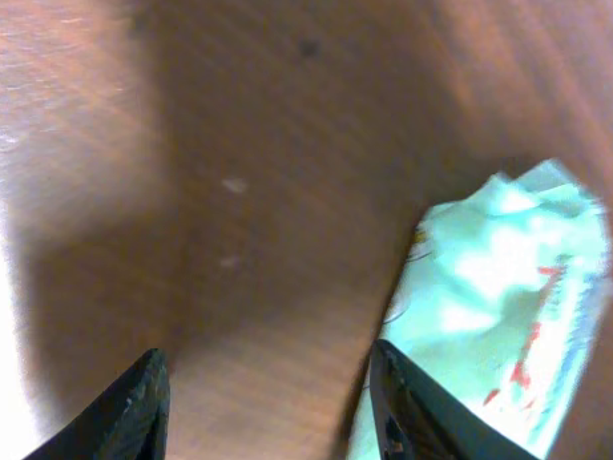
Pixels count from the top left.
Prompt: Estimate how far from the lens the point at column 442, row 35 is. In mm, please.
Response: 117 millimetres

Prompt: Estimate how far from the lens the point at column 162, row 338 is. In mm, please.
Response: 96 millimetres

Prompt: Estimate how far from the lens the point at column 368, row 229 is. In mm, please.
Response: 118 millimetres

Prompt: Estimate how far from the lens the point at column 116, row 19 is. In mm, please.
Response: 78 millimetres

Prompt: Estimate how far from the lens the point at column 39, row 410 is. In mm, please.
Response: 86 millimetres

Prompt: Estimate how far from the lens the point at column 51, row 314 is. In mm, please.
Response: 83 millimetres

